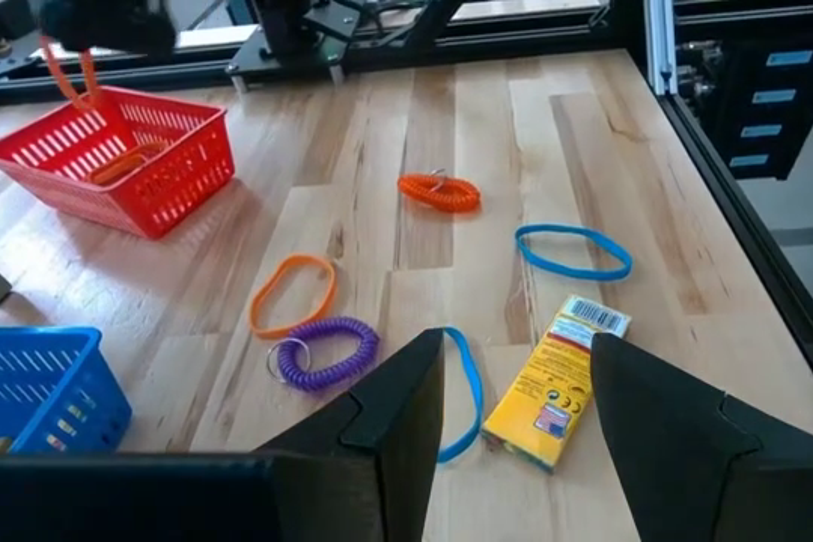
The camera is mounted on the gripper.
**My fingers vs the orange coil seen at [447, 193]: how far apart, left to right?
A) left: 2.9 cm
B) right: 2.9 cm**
A

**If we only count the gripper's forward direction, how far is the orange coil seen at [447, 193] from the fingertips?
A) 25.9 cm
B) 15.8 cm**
A

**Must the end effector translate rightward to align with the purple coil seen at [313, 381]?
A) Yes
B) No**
B

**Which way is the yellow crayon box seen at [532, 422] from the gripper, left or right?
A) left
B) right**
B

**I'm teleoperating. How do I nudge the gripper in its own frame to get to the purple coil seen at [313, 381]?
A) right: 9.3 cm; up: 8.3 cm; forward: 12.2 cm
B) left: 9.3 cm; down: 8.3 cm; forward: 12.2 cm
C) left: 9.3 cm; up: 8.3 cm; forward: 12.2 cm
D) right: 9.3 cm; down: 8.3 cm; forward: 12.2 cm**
B

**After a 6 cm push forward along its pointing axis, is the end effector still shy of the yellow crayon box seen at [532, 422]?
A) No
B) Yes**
B

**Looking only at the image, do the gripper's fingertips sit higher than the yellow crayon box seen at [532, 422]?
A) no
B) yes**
B

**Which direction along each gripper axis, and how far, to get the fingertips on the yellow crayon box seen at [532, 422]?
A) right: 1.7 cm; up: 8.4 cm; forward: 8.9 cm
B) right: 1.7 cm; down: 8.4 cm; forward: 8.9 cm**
B

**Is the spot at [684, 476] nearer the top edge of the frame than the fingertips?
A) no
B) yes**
A

